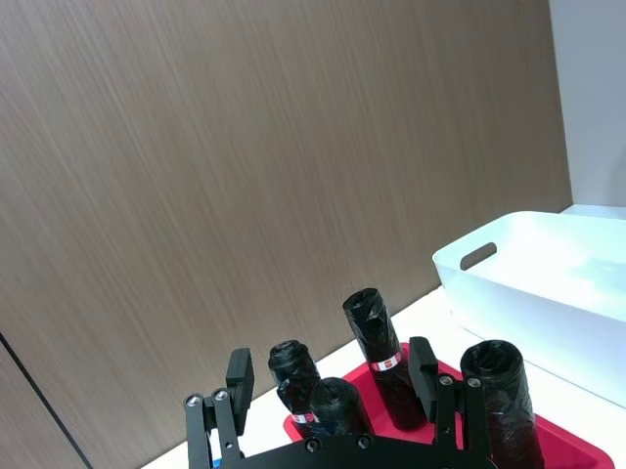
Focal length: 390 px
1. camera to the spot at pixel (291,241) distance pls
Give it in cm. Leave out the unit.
56.9
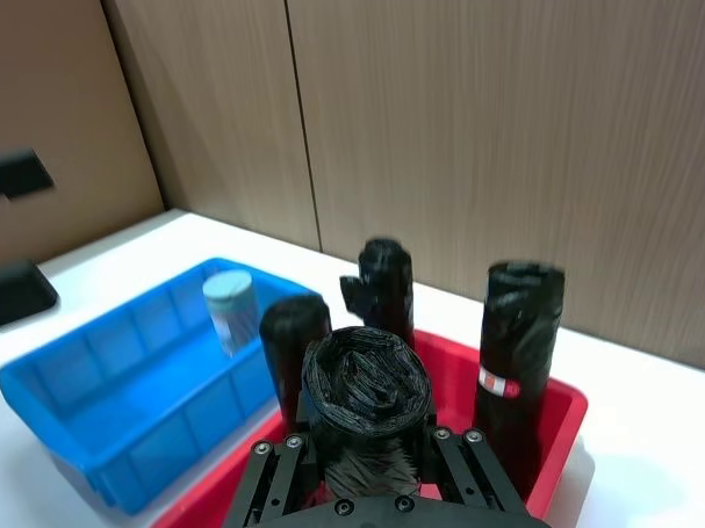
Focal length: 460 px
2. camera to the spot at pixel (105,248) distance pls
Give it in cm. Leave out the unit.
75.8
